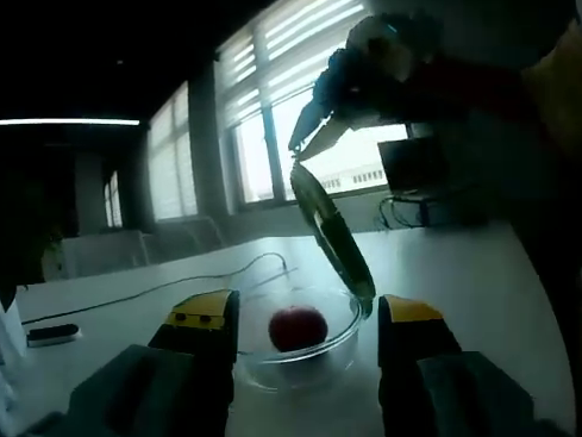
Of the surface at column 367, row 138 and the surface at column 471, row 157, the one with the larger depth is the surface at column 367, row 138.
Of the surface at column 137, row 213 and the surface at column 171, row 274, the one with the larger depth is the surface at column 137, row 213.
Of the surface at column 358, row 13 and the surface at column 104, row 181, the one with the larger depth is the surface at column 104, row 181.
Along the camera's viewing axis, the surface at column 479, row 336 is 0.20 m out.
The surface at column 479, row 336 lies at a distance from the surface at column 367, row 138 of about 1.45 m.
